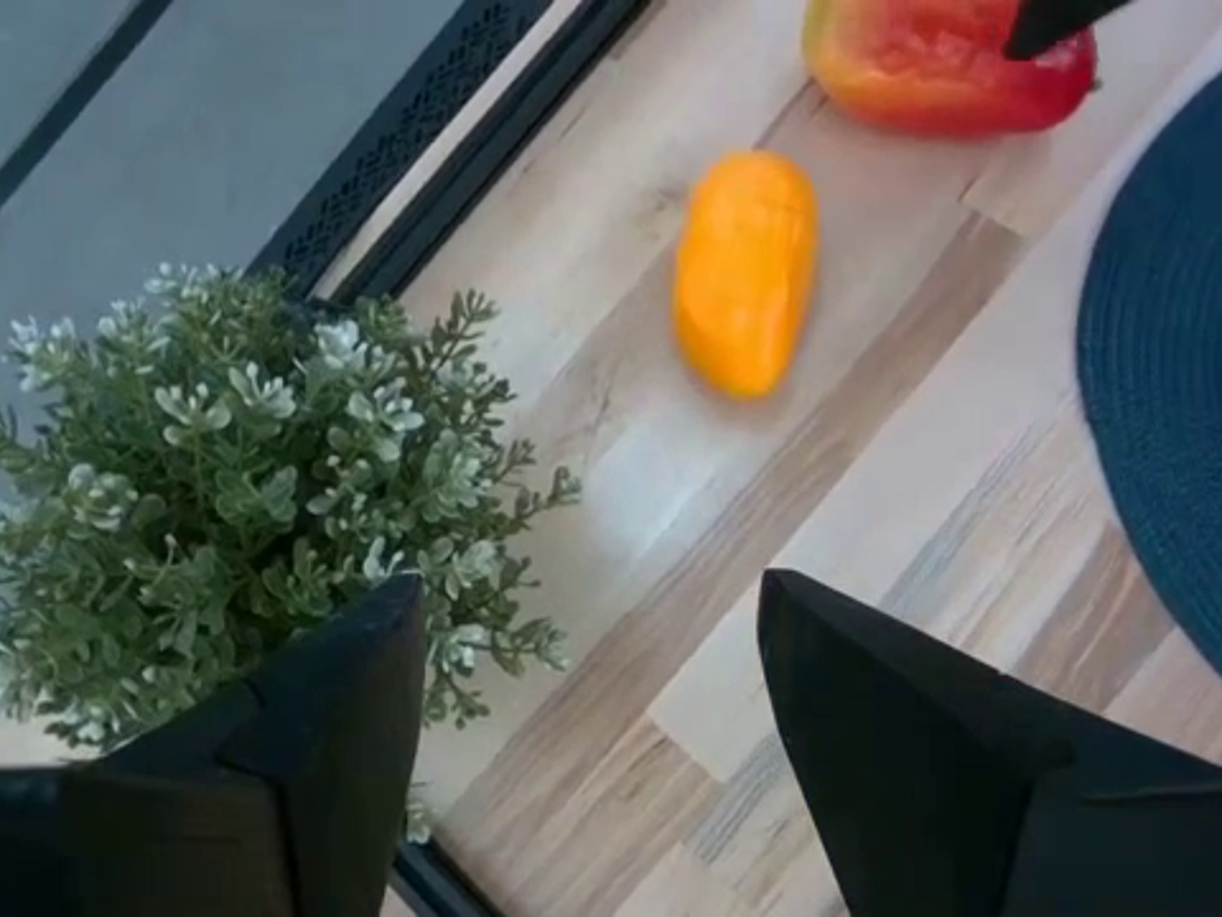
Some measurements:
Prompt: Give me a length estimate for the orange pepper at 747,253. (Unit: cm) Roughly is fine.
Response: approximately 11 centimetres

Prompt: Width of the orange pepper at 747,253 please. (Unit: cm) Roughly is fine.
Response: approximately 6 centimetres

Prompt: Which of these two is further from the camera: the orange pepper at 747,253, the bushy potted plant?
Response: the orange pepper

